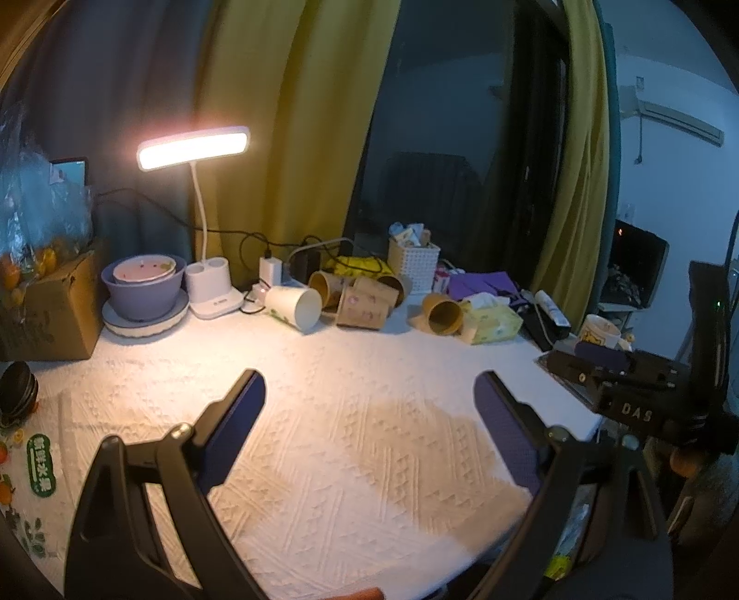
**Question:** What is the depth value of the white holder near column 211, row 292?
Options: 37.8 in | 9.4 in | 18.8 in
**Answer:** 18.8 in

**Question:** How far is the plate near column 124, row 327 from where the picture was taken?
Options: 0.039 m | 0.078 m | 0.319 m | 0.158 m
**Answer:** 0.319 m

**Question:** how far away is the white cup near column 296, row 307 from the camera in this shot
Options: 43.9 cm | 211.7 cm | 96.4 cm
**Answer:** 43.9 cm

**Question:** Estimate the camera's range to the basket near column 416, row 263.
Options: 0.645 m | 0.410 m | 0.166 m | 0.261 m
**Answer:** 0.645 m

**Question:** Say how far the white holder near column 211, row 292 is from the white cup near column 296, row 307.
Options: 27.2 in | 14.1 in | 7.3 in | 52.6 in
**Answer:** 7.3 in

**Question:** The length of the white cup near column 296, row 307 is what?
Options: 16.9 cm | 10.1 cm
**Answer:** 10.1 cm

